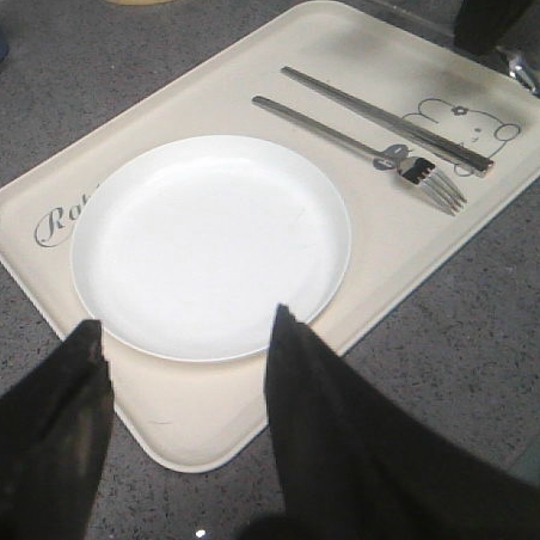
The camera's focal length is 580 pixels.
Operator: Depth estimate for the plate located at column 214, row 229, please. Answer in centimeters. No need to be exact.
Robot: ~41 centimeters.
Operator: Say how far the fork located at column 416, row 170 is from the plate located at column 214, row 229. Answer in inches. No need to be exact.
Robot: ~6 inches.
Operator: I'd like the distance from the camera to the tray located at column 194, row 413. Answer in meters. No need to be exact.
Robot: ~0.33 meters.
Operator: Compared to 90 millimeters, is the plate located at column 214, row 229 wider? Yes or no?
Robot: Yes.
